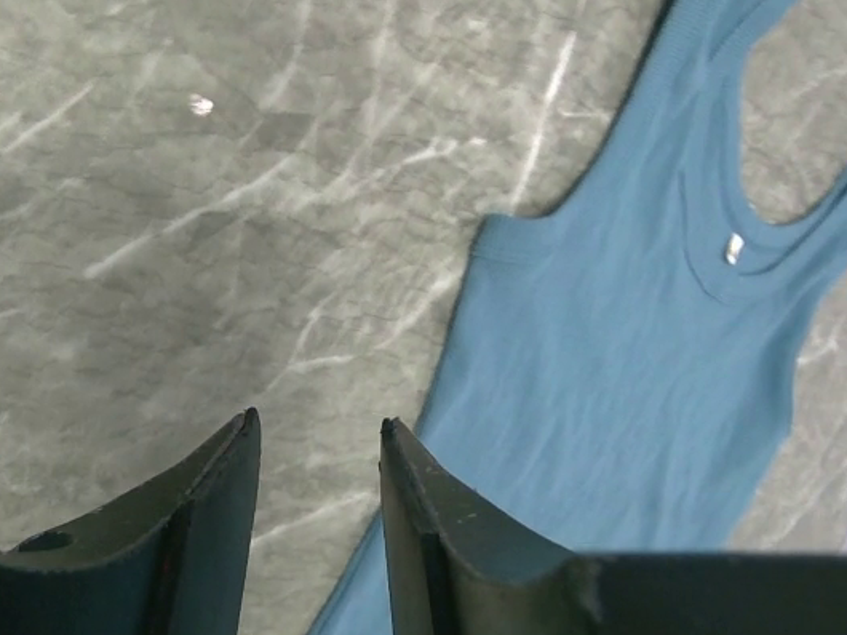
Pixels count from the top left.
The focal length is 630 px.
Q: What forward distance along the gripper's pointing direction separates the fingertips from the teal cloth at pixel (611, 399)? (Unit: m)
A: 0.133m
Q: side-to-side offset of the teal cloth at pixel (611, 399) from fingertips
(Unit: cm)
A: right by 16.0cm
